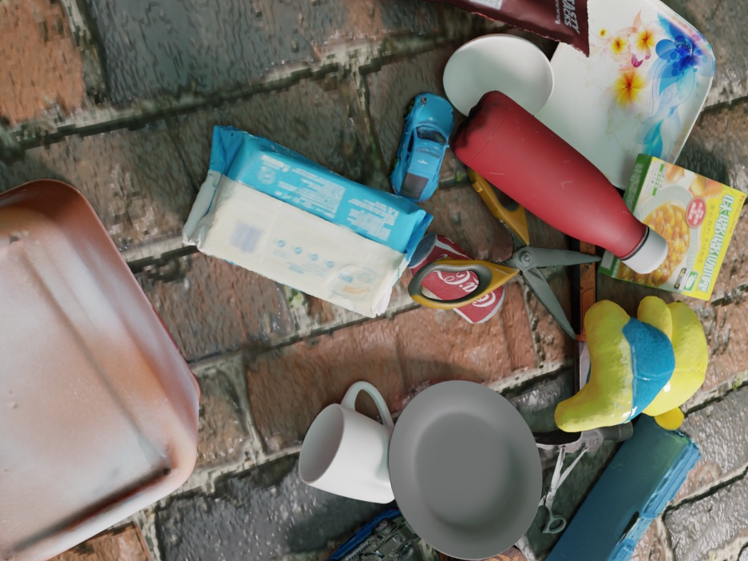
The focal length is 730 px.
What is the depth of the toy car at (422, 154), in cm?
70.4
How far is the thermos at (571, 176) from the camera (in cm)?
70.7
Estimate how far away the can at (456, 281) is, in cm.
73.5
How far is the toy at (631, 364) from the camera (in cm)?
77.7
